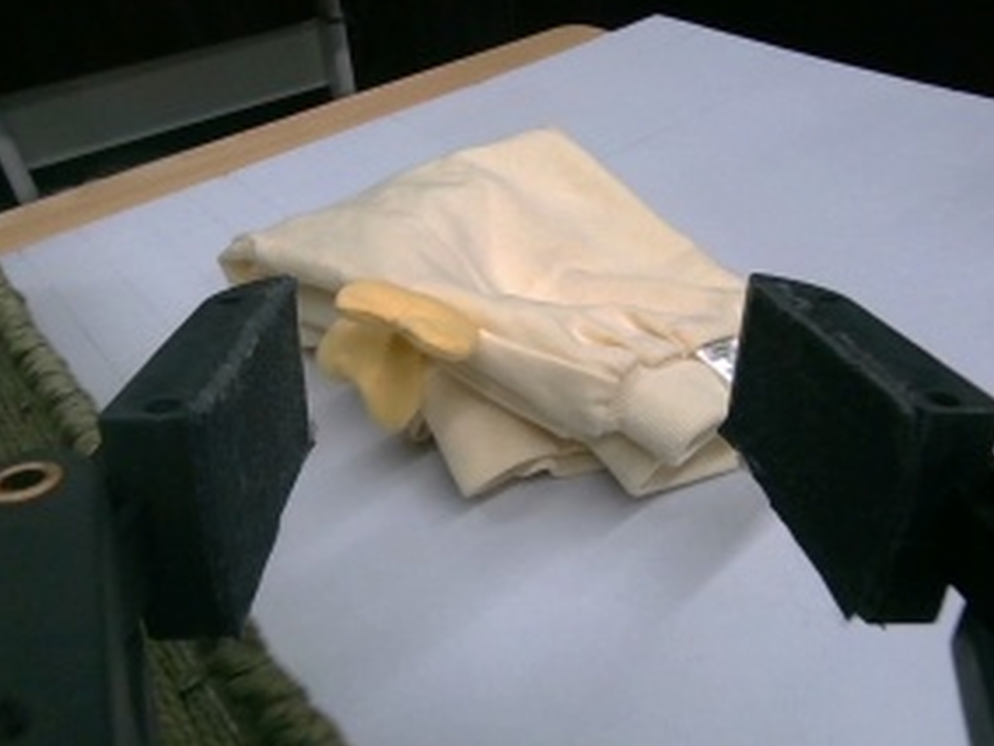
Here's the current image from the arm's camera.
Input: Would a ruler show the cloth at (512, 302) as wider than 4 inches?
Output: Yes
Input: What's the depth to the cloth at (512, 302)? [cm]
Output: 24.3 centimeters, roughly.
